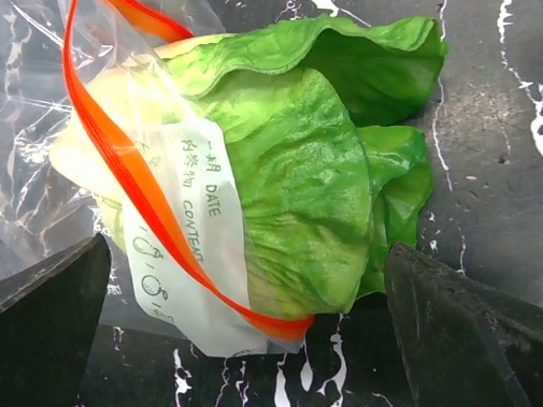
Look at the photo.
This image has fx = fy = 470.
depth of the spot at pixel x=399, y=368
approx. 23.4 cm
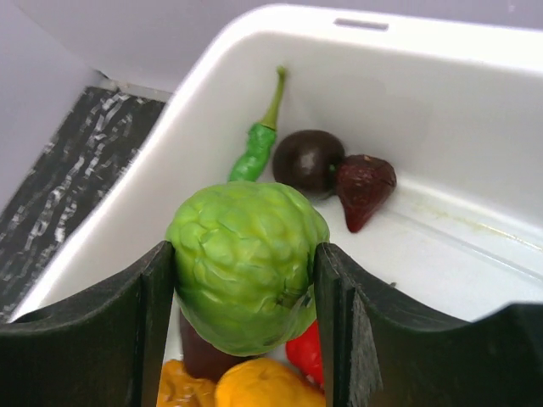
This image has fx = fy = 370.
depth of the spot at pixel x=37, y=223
approx. 53.6 cm
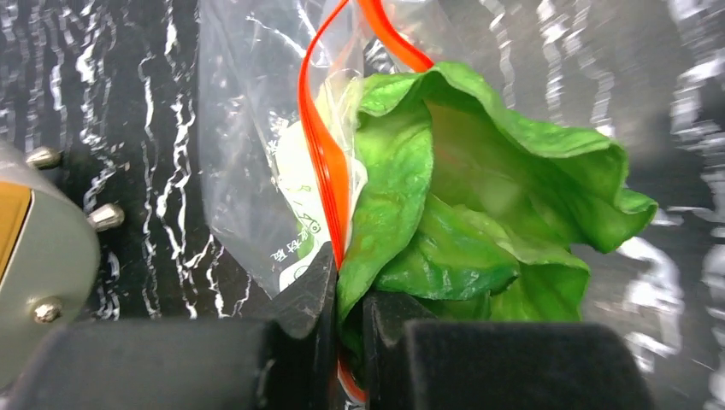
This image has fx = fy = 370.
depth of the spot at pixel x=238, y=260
approx. 31.6 cm
